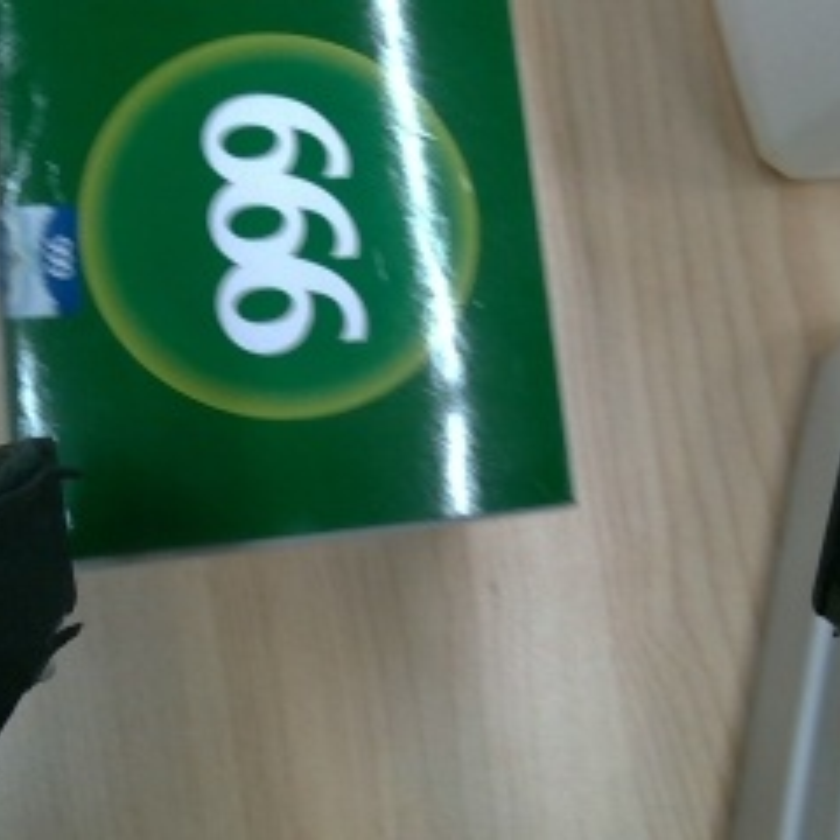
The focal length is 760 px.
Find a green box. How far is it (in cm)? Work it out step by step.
Position in the image: (281, 369)
Opposite edges: (1, 284), (533, 226)
Apparent size = √((533 - 1)² + (284 - 226)²) = 535 px
Actual size ≈ 7.3 cm
Depth = focal length · actual size / apparent size = 760 · 7.3 / 535 = 10.4 cm
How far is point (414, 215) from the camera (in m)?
0.105
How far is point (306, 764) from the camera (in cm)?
17.0
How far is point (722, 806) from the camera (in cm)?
18.1
